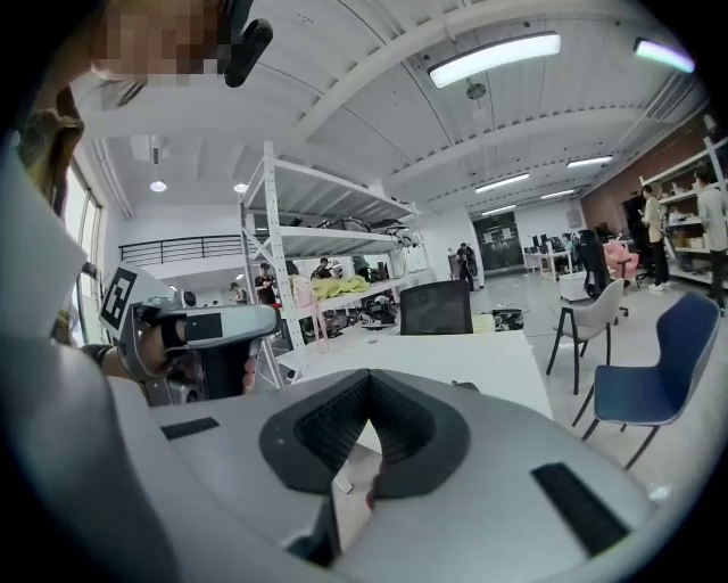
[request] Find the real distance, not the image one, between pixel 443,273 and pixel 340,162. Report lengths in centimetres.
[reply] Around 440.3 centimetres
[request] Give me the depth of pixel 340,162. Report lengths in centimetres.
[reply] Around 198.9 centimetres
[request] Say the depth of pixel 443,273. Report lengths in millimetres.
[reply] Around 5201 millimetres
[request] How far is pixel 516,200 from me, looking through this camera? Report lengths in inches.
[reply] Around 163.2 inches
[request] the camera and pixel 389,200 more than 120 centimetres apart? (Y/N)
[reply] Y
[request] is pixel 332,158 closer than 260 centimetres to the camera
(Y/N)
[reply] Y
